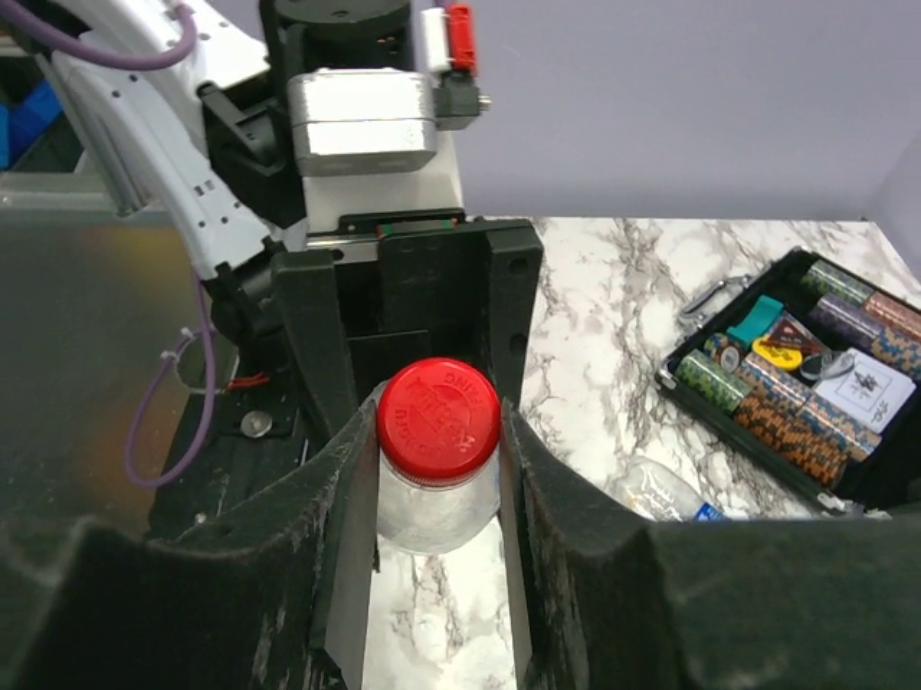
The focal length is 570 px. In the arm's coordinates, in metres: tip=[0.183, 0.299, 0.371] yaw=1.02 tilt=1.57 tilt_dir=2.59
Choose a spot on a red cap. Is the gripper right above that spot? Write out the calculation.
Red cap: at (439, 423)
Going straight down, the gripper lands at: (441, 422)
Offset right in the image ≈ -0.001 m
Offset up in the image ≈ -0.006 m
Image right, in the arm's axes = (cos(yaw), sin(yaw)) = (cos(1.02), sin(1.02)) = (0.523, 0.852)
Image up, in the arm's axes = (-sin(yaw), cos(yaw)) = (-0.852, 0.523)
Move = offset right × image right + offset up × image up = -0.001 × (0.523, 0.852) + (-0.006) × (-0.852, 0.523) = (0.005, -0.004) m
Goal = tip + move = (0.183, 0.299) + (0.005, -0.004) = (0.188, 0.295) m
Length of the move = √(0.005² + (-0.004)²) = 0.006 m
Lined up (within 0.02 m)? 0.006 < 0.02, so yes
